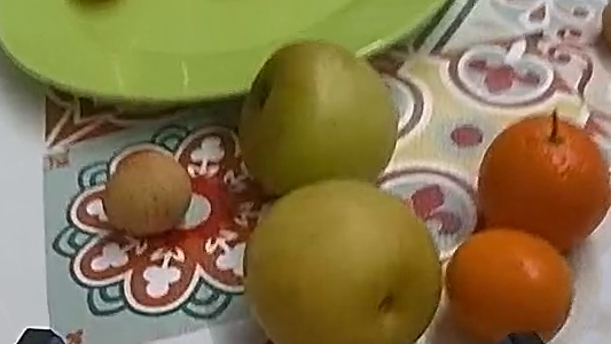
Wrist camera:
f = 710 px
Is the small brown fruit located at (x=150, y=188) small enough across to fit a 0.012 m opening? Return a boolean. False
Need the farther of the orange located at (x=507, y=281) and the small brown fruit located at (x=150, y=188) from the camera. small brown fruit
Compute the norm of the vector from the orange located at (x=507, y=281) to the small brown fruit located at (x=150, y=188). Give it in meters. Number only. 0.108
